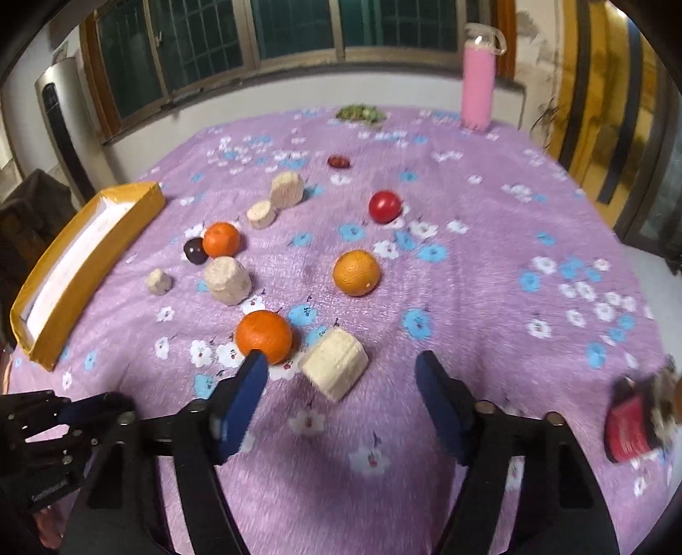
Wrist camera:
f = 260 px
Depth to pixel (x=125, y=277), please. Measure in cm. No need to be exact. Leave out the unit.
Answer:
23
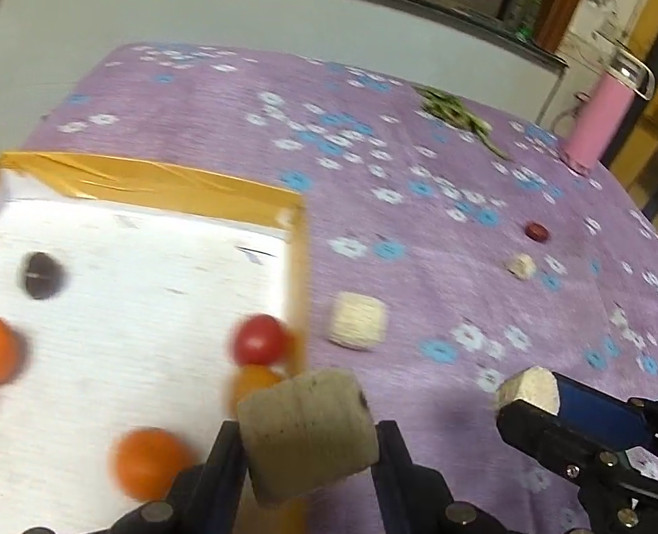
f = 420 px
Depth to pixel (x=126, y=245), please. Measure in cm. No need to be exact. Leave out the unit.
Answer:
25
